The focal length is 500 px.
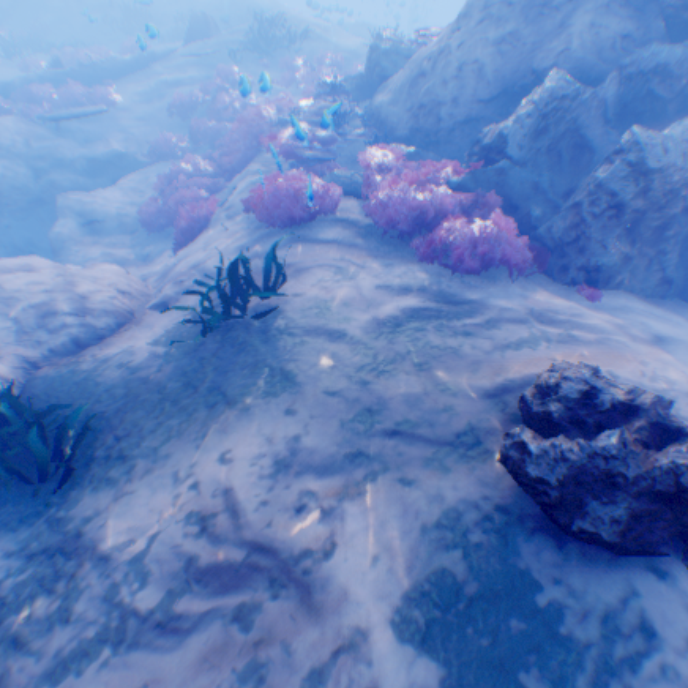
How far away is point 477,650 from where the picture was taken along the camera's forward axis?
11.8 feet

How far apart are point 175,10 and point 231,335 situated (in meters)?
31.5

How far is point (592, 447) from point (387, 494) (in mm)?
1730

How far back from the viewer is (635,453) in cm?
381

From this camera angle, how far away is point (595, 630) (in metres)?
3.62

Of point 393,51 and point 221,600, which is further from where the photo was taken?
point 393,51

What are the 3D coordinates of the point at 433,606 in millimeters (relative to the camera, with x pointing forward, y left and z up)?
(3770, -688, -2029)

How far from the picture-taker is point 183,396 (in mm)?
5944

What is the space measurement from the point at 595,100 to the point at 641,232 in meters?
2.65

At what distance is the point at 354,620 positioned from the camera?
150 inches

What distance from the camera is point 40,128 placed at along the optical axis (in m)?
17.8

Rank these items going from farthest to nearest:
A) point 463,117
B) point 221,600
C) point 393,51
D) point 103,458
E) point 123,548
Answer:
1. point 393,51
2. point 463,117
3. point 103,458
4. point 123,548
5. point 221,600

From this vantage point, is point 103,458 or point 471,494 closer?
point 471,494

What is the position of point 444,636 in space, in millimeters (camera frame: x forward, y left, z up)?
(3660, -753, -2201)

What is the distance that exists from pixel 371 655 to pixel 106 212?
46.4 ft

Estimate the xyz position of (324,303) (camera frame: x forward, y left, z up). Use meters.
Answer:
(6.97, 0.26, 0.53)

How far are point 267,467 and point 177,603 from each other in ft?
4.44

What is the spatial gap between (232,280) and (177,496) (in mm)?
2860

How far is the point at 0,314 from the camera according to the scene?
316 inches

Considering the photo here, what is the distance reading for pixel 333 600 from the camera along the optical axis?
391 cm

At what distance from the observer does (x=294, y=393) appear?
5452 millimetres

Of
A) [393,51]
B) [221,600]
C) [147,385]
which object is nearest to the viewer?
[221,600]

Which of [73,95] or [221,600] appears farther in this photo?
[73,95]
